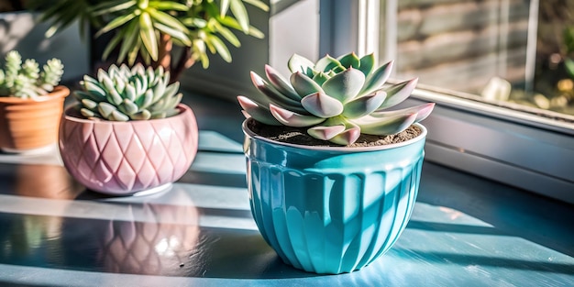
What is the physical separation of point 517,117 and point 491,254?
11.7 inches

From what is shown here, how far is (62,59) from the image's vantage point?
153 cm

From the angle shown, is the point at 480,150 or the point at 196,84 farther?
the point at 196,84

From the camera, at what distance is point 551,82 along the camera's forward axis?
5.54 ft

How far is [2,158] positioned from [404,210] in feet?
2.42

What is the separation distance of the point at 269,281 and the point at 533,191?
17.5 inches

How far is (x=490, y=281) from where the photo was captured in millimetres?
679

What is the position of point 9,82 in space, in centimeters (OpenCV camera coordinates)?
(-44, -10, 107)

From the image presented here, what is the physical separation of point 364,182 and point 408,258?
0.51 ft

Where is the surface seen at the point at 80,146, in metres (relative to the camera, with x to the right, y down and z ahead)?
(-0.27, 0.00, 0.87)

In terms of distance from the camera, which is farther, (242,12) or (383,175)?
(242,12)

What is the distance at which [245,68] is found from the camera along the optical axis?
1.42 m

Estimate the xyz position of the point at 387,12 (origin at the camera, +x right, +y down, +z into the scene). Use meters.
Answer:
(0.19, -0.25, 1.30)

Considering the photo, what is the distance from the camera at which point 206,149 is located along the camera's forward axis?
1157 millimetres

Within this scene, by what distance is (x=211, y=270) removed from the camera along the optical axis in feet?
2.33

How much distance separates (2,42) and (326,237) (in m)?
1.07

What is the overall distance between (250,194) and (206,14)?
594 mm

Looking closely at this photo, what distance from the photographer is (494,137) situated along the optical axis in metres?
0.98

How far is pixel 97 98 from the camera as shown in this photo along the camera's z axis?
0.88m

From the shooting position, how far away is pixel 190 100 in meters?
1.48

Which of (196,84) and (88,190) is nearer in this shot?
(88,190)

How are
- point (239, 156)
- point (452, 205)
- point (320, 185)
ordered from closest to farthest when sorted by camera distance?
point (320, 185) < point (452, 205) < point (239, 156)

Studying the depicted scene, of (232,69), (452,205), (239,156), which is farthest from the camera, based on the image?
(232,69)
